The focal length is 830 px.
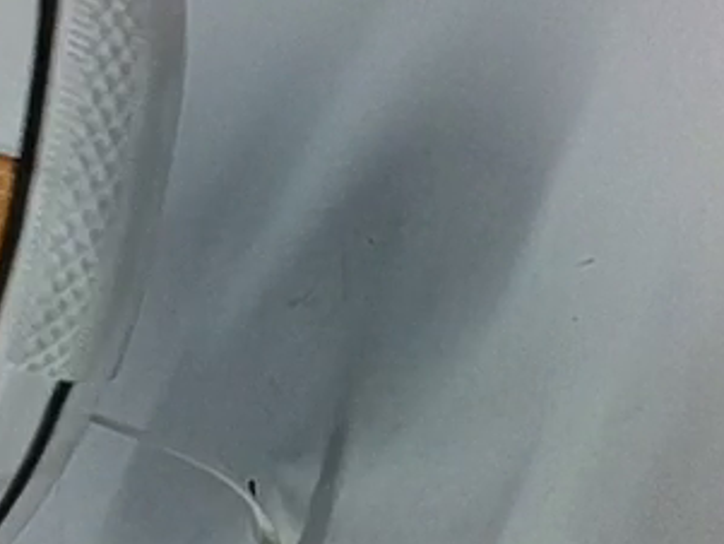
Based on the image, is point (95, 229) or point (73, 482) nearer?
point (95, 229)

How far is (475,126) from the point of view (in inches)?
14.63

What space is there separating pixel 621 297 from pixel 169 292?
0.221 meters

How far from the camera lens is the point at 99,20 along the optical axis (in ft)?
0.481

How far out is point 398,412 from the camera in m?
0.329

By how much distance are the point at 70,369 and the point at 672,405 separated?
21.3 centimetres

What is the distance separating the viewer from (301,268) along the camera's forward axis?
381 millimetres

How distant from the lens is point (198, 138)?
0.450 m

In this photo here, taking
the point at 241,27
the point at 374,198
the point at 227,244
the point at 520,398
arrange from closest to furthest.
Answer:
the point at 520,398
the point at 374,198
the point at 227,244
the point at 241,27

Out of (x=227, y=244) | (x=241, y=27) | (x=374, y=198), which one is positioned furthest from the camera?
(x=241, y=27)

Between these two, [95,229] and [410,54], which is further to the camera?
[410,54]

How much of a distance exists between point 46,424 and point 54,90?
0.071 m

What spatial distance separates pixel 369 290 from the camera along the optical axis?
360mm

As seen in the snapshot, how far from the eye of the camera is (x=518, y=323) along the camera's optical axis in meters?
0.323

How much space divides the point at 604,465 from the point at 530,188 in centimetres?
12.2

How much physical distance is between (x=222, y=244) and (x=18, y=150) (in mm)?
260

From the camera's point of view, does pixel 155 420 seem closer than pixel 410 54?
Yes

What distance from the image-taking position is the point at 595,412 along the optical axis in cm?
29.5

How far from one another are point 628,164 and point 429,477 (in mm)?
151

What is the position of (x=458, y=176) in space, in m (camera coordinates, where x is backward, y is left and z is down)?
(-0.364, -0.042, -0.042)

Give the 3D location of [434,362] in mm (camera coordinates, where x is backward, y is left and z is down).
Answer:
(-331, -29, 36)

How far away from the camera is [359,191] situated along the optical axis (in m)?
0.384

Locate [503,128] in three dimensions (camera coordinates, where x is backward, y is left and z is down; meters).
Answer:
(-0.365, -0.063, -0.064)
